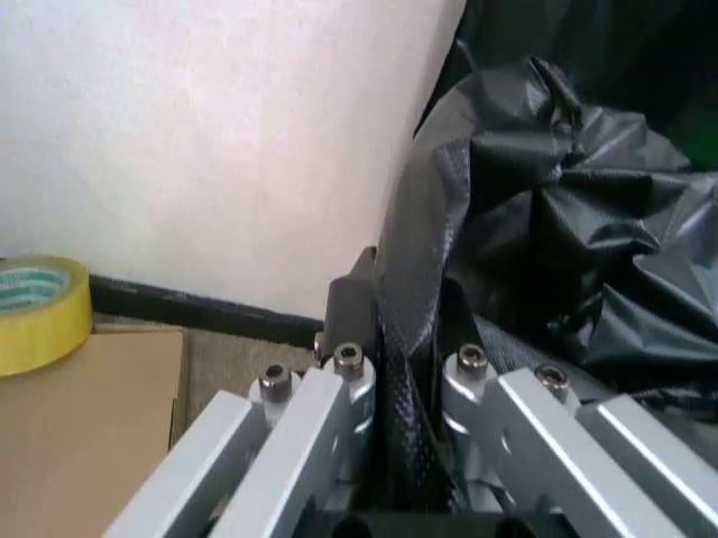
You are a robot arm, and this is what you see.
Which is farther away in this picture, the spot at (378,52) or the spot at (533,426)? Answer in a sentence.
The spot at (378,52) lies farther out.

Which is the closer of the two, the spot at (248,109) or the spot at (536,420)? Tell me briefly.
Going with the spot at (536,420).

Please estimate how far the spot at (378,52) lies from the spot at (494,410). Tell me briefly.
Roughly 266 mm.

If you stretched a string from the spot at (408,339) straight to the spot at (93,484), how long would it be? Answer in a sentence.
I'd say 379 mm.

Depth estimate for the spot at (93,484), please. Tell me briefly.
Roughly 337 mm from the viewpoint.

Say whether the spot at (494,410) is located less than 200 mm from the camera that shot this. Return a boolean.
True

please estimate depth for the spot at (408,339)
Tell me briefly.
Approximately 98 mm.

